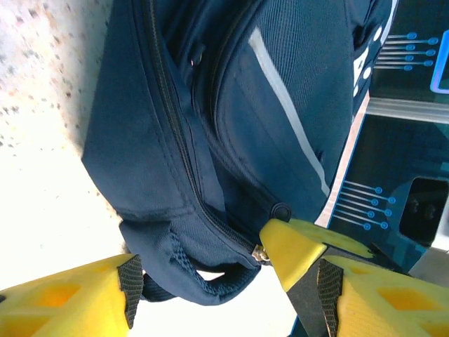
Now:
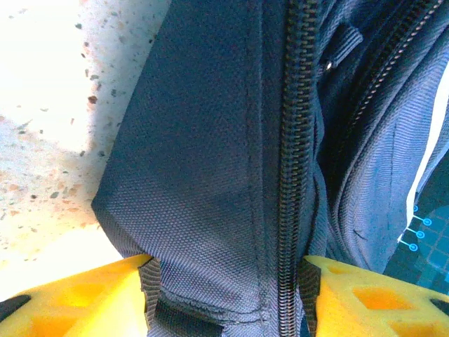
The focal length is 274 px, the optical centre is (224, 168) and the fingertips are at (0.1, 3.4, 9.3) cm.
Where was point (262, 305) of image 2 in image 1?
[185, 202]
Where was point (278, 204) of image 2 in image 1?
[172, 129]
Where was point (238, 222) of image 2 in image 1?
[155, 150]
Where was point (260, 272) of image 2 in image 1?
[176, 180]
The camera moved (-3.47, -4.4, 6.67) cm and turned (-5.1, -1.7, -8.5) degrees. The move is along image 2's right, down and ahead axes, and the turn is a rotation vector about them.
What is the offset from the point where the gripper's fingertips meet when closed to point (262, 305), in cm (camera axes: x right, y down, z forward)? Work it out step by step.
Same point in image 1: (185, 202)
Lens distortion: small
Without the rotation = (185, 202) rotated by (5.1, 1.7, 8.5) degrees = (191, 172)
Disparity in y = 172 − 305 = -133 px
Pixels from centre = 172 − 168 = 4 px
Depth = (focal length × move down − pixels from centre × move ahead) ÷ disparity = (274 × (-4.4) − 4 × 6.67) ÷ (-133) = (-1205.6 − 26.68) ÷ (-133) = -1232.28 ÷ (-133) = 9.3 cm
Right of the camera = (x − centre x) × depth ÷ focal length = (262 − 224) × 9.3 ÷ 274 = 1.3 cm
Down from the camera = (y − centre y) × depth ÷ focal length = (305 − 168) × 9.3 ÷ 274 = 4.7 cm
Offset = (right, down, depth) − fingertips = (1.3, 4.7, 9.3) − (0.1, 3.4, 9.3) = (1.2, 1.3, 0.0) cm
Between the fingers? maybe
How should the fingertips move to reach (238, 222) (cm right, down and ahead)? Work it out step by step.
Same point in image 1: (155, 150)
Lens distortion: small
Without the rotation = (155, 150) rotated by (5.1, 1.7, 8.5) degrees = (168, 116)
Disparity in y = 116 − 222 = -106 px
Pixels from centre = 116 − 168 = -52 px
Depth = (focal length × move down − pixels from centre × move ahead) ÷ disparity = (274 × (-4.4) − (-52) × 6.67) ÷ (-106) = (-1205.6 − (-346.84)) ÷ (-106) = -858.76 ÷ (-106) = 8.1 cm
Right of the camera = (x − centre x) × depth ÷ focal length = (238 − 224) × 8.1 ÷ 274 = 0.4 cm
Down from the camera = (y − centre y) × depth ÷ focal length = (222 − 168) × 8.1 ÷ 274 = 1.6 cm
Offset = (right, down, depth) − fingertips = (0.4, 1.6, 8.1) − (0.1, 3.4, 9.3) = (0.3, -1.8, -1.2) cm
Between the fingers? no
